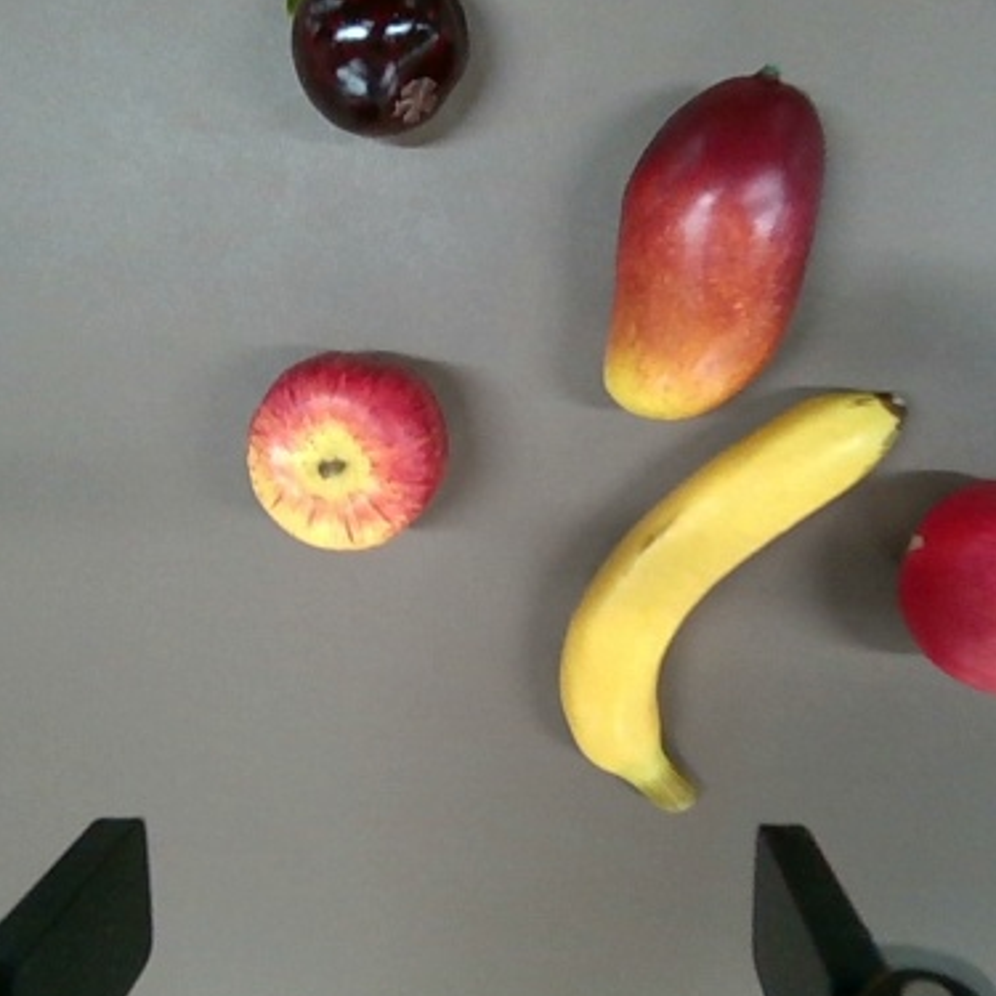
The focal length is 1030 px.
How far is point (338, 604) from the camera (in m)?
0.440
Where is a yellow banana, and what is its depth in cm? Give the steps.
Location: (707, 582)
Opposite edges: (601, 765), (805, 399)
Span in pixels = sqrt((805 - 601)^2 + (765 - 399)^2) = 419 px
Actual span: about 16.6 cm
Distance = focal length * actual span / span in pixels = 1030 * 16.6 / 419 = 40.8 cm
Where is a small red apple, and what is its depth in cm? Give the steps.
Location: (343, 447)
Opposite edges: (247, 443), (445, 463)
Span in pixels = sqrt((445 - 247)^2 + (463 - 443)^2) = 199 px
Actual span: about 7.0 cm
Distance = focal length * actual span / span in pixels = 1030 * 7.0 / 199 = 36.2 cm
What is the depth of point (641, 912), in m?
0.463
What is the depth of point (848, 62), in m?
0.373
